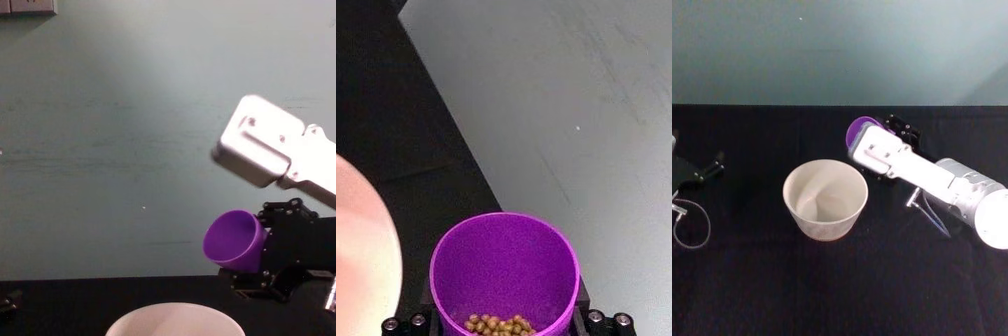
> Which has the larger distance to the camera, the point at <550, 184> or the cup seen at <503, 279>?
The point at <550, 184>
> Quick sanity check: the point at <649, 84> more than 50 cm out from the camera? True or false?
True
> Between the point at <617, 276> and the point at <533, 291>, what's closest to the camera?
The point at <533, 291>
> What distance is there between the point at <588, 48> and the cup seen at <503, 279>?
Around 60.0 cm
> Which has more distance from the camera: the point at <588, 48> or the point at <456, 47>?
The point at <456, 47>
